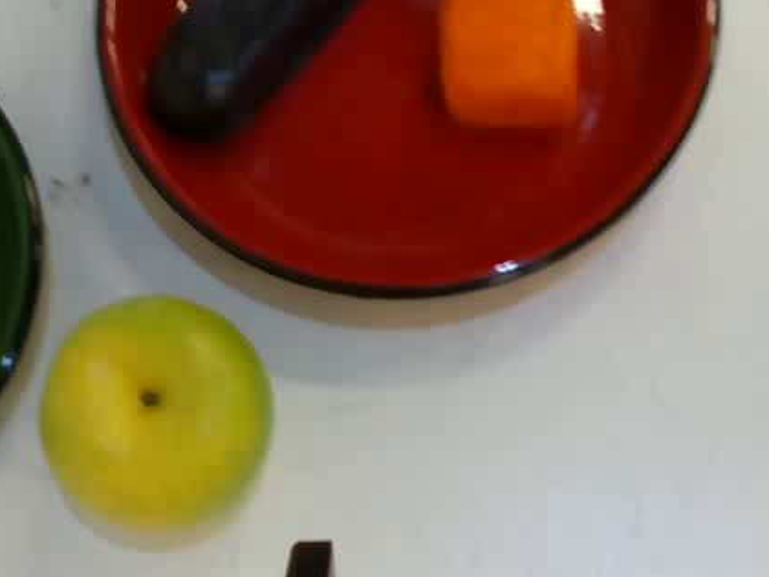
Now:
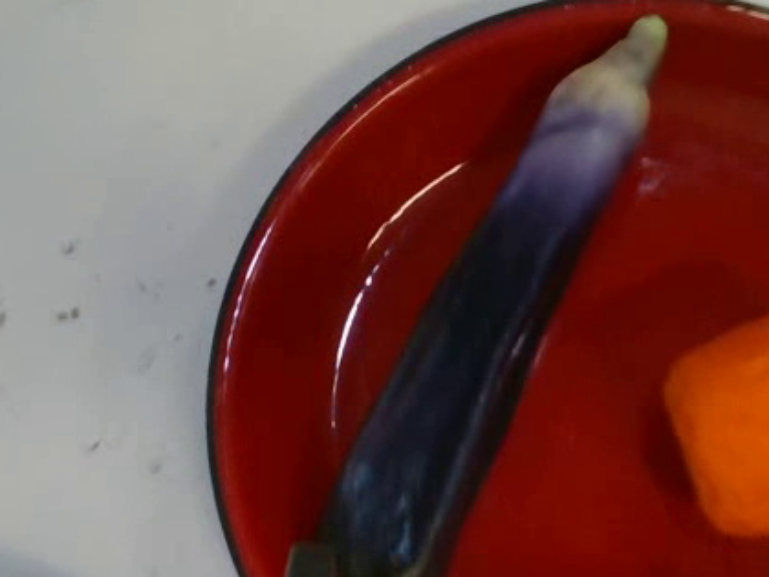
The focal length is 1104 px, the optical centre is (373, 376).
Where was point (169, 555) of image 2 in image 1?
[48, 70]
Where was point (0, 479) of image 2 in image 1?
out of view
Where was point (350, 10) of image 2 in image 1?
out of view
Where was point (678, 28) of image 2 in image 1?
out of view
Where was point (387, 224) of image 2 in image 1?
out of view
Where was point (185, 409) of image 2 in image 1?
out of view
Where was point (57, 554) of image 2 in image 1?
out of view
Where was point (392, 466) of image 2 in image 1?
out of view
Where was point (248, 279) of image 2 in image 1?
out of view
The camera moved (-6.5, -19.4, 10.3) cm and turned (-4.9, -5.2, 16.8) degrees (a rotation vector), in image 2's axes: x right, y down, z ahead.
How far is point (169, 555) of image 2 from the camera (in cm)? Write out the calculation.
Same point in image 1: (48, 70)
Lens distortion: small
Corrected for the turn = (48, 70) rotated by (4.9, 5.2, -16.8) degrees = (59, 70)
Shift in y = 70 - 555 = -485 px
Pixels from centre = 70 - 376 = -306 px
Depth = (focal length × move down - pixels from centre × move ahead) / shift = (1104 × (-19.4) - (-306) × 10.3) / (-485) = (-21417.6 - (-3151.8)) / (-485) = -18265.8 / (-485) = 37.7 cm
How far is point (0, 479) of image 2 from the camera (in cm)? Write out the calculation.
Same point in image 1: out of view, so can't triangulate
Estimated depth ≈ 39.5 cm
